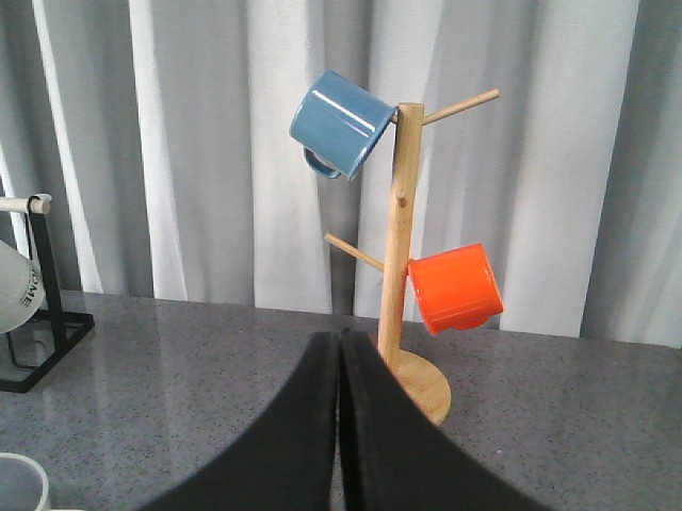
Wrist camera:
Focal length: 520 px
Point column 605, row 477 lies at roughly 17.7 in from the camera.
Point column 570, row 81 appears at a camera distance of 20.9 in.
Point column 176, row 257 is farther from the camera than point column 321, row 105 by 9.8 in.
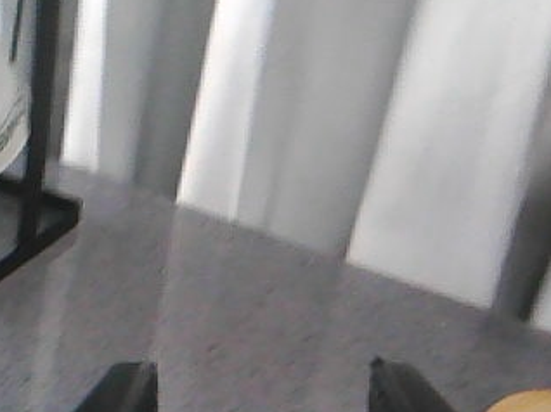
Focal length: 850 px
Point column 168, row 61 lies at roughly 25.1 in from the camera.
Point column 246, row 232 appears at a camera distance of 24.3 in.
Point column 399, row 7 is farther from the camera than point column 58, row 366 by 5.1 in.
